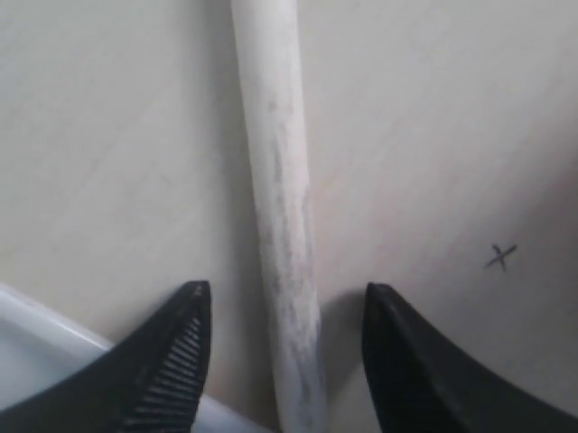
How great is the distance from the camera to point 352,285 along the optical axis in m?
0.122

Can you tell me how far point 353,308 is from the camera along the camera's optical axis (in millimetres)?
124

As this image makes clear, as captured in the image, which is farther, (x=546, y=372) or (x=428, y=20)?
(x=546, y=372)

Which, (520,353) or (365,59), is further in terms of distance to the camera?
(520,353)

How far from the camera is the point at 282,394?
4.86 inches

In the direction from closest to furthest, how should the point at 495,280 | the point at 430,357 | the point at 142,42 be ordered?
the point at 430,357 → the point at 142,42 → the point at 495,280

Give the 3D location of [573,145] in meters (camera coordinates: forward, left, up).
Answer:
(0.115, -0.073, 0.013)

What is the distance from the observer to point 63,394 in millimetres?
67

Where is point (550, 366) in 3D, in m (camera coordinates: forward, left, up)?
(0.133, -0.078, -0.050)

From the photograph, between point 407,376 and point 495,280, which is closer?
point 407,376

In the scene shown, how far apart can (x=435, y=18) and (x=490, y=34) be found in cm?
1.4

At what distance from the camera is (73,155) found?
0.108 m

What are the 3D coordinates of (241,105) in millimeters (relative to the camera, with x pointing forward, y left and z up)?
(107, 11, 22)

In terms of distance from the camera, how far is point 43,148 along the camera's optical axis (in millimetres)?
107

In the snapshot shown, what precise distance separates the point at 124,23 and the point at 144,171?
34 millimetres

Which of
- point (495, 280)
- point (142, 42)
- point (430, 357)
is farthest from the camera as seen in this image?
point (495, 280)

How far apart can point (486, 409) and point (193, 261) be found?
3.00 inches

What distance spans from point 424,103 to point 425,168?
16 millimetres

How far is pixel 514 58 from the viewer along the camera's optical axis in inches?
4.25

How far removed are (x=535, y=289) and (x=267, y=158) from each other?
8.4cm

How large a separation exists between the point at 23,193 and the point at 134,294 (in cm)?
3.7

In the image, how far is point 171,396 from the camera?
0.085 meters

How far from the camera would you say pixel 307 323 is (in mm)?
118
